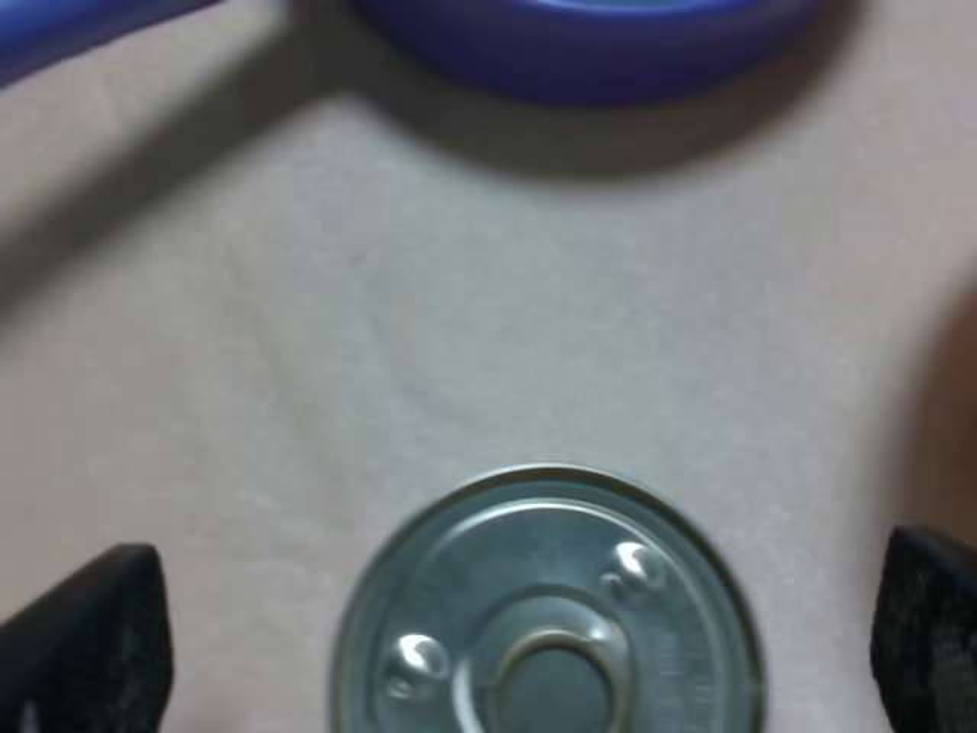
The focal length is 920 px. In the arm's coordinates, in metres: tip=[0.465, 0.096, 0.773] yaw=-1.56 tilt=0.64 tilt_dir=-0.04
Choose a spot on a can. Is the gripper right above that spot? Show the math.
Can: at (548, 603)
Spot straight below the gripper: (511, 608)
Offset right in the picture ≈ 0.006 m
Offset up in the picture ≈ 0.001 m
Picture right, in the arm's axes = (cos(yaw), sin(yaw)) = (cos(-1.56), sin(-1.56)) = (0.011, -1.000)
Picture up, in the arm's axes = (-sin(yaw), cos(yaw)) = (1.000, 0.011)
Move = offset right · picture right + offset up · picture up = 0.006 · (0.011, -1.000) + 0.001 · (1.000, 0.011) = (0.001, -0.006) m
New position = tip + move = (0.465, 0.096) + (0.001, -0.006) = (0.466, 0.090) m
Distance to move = √(0.001² + (-0.006)²) = 0.006 m
Lined up (within 0.02 m)? 0.006 < 0.02, so yes
